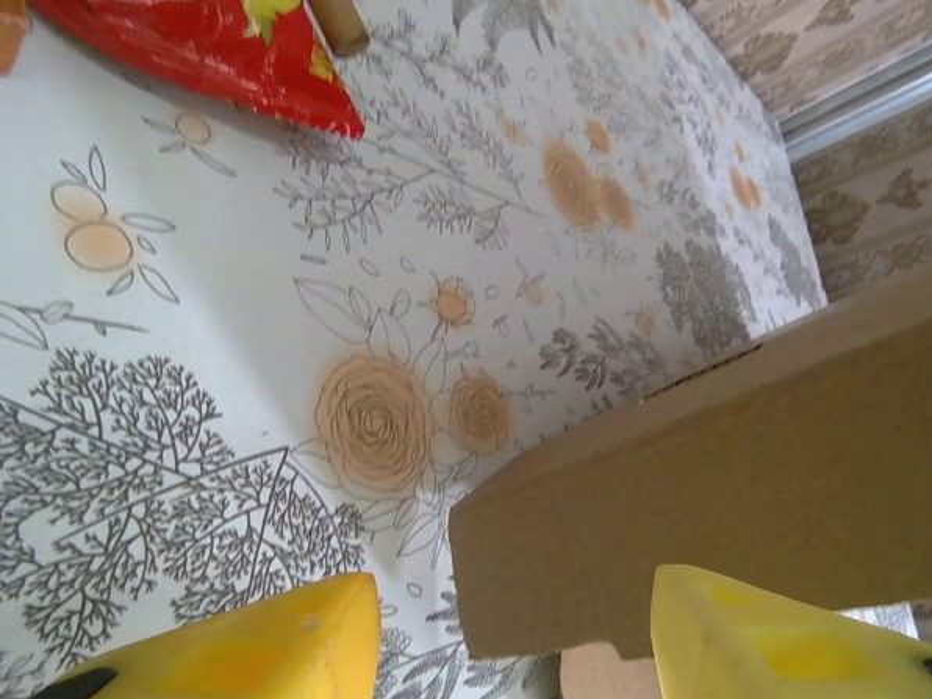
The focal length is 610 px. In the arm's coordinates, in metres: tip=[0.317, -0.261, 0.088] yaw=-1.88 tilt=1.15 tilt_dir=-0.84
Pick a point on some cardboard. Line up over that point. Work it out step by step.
Cardboard: pixel (821, 469)
Spot straight below the gripper: (281, 623)
Error right in the image ~ 0.047 m
Error up in the image ~ 0.023 m
Image right, in the arm's axes = (cos(yaw), sin(yaw)) = (cos(-1.88), sin(-1.88)) = (-0.304, -0.953)
Image up, in the arm's axes = (-sin(yaw), cos(yaw)) = (0.953, -0.304)
Move = error right * image right + error up * image up = 0.047 * (-0.304, -0.953) + 0.023 * (0.953, -0.304) = (0.008, -0.052) m
Goal = tip + move = (0.317, -0.261) + (0.008, -0.052) = (0.325, -0.313) m
Distance to move = sqrt(0.008**2 + (-0.052)**2) = 0.053 m
Lined up to begin with (within 0.02 m)? 0.053 >= 0.02, so no
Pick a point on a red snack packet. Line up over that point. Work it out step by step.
Red snack packet: pixel (255, 53)
Spot straight below the gripper: (281, 623)
Error right in the image ~ -0.043 m
Error up in the image ~ 0.127 m
Image right, in the arm's axes = (cos(yaw), sin(yaw)) = (cos(-1.88), sin(-1.88)) = (-0.304, -0.953)
Image up, in the arm's axes = (-sin(yaw), cos(yaw)) = (0.953, -0.304)
Move = error right * image right + error up * image up = -0.043 * (-0.304, -0.953) + 0.127 * (0.953, -0.304) = (0.134, 0.002) m
Goal = tip + move = (0.317, -0.261) + (0.134, 0.002) = (0.451, -0.259) m
Distance to move = sqrt(0.134**2 + 0.002**2) = 0.134 m
Lined up to begin with (within 0.02 m)? 0.134 >= 0.02, so no
